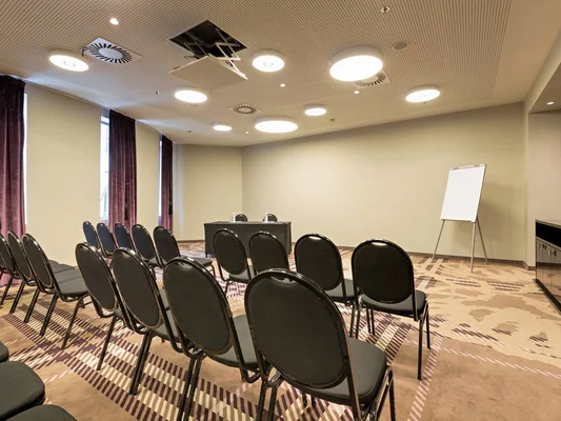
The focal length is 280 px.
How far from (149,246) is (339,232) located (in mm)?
5282

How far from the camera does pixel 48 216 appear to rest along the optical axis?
4.95m

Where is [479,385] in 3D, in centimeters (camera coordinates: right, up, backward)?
(136, -120, -194)

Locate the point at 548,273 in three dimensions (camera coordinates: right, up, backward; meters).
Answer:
(3.45, -0.80, -3.66)

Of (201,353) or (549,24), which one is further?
(549,24)

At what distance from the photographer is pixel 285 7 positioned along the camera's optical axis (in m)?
2.72

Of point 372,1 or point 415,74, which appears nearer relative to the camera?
point 372,1

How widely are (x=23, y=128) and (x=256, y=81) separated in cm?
376

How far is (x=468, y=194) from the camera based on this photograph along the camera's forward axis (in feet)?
18.1

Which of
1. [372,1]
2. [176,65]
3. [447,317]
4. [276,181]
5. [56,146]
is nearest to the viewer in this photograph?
[372,1]

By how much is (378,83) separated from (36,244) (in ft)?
15.8

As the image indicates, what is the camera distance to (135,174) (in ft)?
22.1

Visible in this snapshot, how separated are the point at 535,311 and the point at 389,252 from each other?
109 inches

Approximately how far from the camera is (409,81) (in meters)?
4.44

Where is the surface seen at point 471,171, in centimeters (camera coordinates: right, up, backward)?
(373, 77, -558)

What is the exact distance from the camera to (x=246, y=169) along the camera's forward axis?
955cm

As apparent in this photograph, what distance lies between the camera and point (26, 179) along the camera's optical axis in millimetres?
4637

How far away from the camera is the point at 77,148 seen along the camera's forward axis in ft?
17.7

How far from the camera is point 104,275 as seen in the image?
185 centimetres

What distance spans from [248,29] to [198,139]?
582cm

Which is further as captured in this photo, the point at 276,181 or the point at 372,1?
the point at 276,181

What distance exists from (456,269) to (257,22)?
5247 mm

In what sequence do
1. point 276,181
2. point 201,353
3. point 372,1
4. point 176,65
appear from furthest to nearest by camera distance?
1. point 276,181
2. point 176,65
3. point 372,1
4. point 201,353
